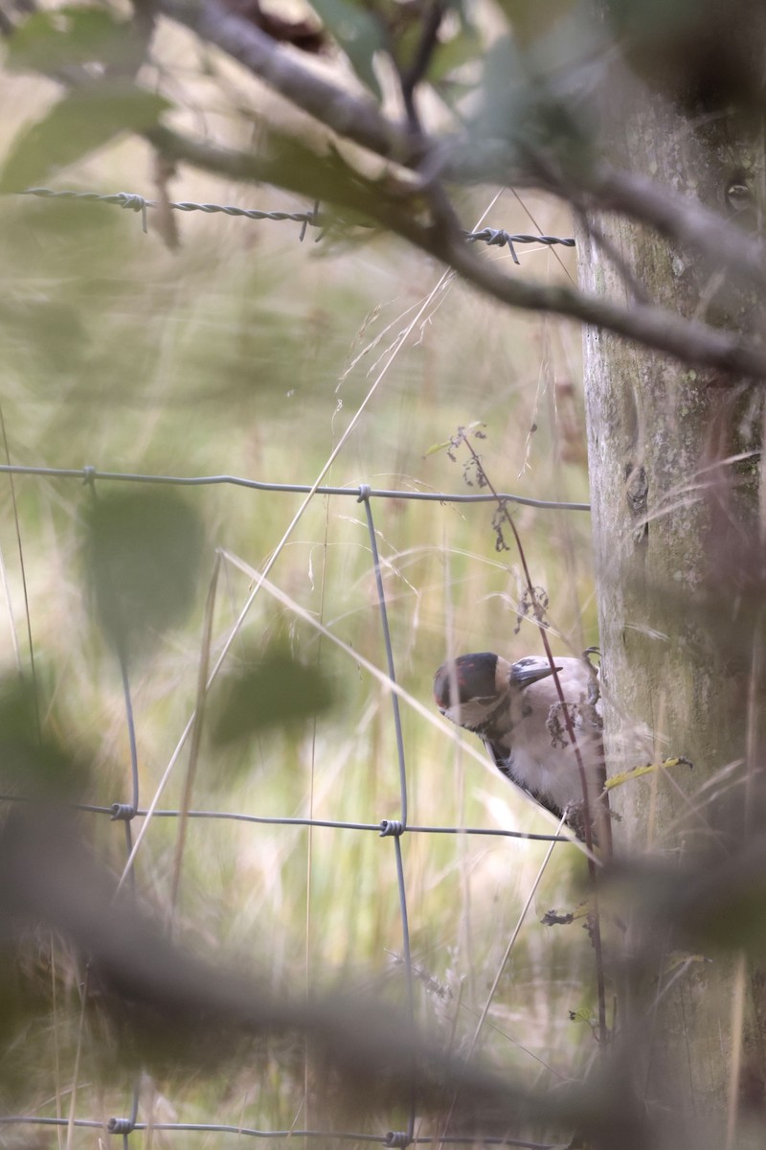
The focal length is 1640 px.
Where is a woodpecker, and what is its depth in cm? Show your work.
Location: (533, 724)
Edge pixels: (461, 655), (604, 835)
Apparent size = √((604 - 461)² + (835 - 655)²) = 230 px
Actual size ≈ 12.8 cm
Depth = focal length · actual size / apparent size = 1640 · 12.8 / 230 = 91.3 cm
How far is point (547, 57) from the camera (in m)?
0.307
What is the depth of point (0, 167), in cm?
30.2
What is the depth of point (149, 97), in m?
0.303
